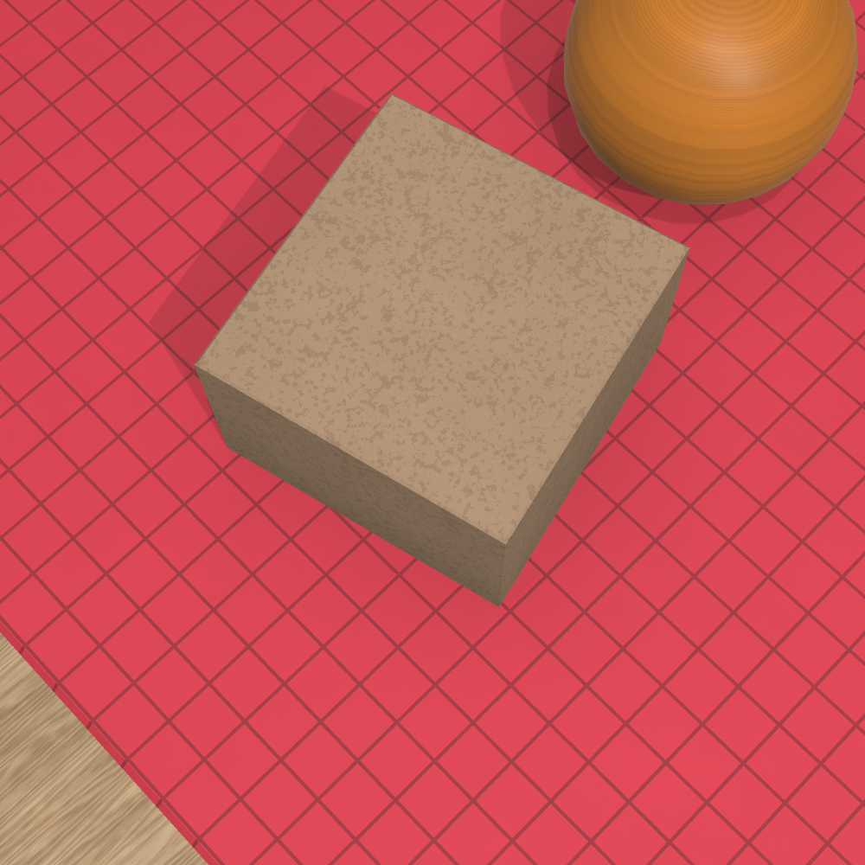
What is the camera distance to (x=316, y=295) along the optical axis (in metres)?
0.380

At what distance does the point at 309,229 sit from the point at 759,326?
14.0 centimetres

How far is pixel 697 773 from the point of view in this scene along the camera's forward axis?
394 mm

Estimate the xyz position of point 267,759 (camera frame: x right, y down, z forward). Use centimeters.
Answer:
(-4.3, 8.6, 39.7)

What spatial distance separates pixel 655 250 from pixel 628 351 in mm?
27

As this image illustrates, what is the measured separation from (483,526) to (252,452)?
88 millimetres

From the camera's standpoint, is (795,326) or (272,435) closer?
(272,435)

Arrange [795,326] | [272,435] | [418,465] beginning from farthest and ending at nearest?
[795,326], [272,435], [418,465]

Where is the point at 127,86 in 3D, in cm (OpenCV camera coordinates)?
(-9.6, -10.8, 47.3)

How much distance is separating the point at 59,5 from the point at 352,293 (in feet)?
0.583

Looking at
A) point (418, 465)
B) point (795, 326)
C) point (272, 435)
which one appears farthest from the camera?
point (795, 326)

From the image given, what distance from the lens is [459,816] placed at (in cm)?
39.1

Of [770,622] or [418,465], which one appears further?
[770,622]

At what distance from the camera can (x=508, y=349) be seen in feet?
1.225

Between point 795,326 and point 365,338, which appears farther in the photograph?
point 795,326

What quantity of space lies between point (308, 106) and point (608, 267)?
136 millimetres

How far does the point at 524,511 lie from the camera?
0.359m

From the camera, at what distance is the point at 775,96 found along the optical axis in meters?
0.395

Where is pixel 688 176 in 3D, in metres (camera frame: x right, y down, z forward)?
(0.070, -0.070, 0.412)

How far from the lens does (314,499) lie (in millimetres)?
423

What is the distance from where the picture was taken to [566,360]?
372 millimetres

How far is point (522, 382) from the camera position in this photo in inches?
14.57

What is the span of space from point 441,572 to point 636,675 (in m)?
0.059
